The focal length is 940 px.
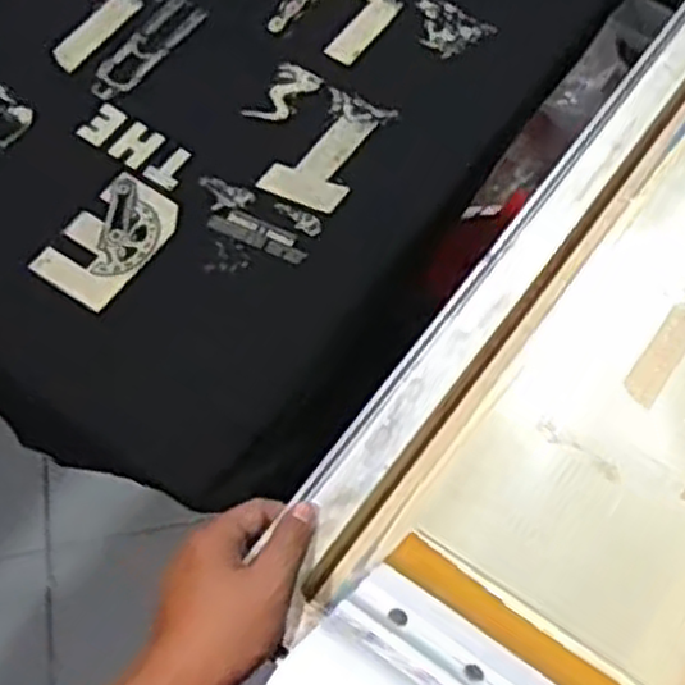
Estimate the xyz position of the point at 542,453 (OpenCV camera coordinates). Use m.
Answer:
(0.122, 0.068, 0.561)

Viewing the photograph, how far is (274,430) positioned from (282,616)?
0.422 ft

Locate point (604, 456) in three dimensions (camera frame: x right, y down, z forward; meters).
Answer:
(0.160, 0.070, 0.556)

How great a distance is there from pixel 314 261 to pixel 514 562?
0.240 meters

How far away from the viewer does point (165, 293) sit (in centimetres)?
64.5

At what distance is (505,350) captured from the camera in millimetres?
592

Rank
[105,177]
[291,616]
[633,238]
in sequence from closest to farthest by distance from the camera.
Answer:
[291,616] < [633,238] < [105,177]

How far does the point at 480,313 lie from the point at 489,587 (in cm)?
16.7

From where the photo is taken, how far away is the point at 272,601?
49.5 cm

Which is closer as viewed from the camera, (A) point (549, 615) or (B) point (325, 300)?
(A) point (549, 615)

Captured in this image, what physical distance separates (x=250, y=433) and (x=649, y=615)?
0.870 ft

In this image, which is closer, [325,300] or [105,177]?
[325,300]

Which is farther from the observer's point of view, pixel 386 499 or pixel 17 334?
pixel 17 334

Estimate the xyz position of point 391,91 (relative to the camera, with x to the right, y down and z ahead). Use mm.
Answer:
(38, -181, 693)

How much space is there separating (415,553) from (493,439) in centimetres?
8.7

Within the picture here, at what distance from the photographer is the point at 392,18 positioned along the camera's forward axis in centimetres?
72.7

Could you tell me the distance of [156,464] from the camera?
1.990ft

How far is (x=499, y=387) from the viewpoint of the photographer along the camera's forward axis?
1.912ft

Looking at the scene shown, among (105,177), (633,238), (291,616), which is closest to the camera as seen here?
(291,616)

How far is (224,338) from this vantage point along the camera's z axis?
0.632m

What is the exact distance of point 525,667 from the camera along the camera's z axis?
487mm

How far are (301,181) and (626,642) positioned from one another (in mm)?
373

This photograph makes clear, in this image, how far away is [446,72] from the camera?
2.274ft
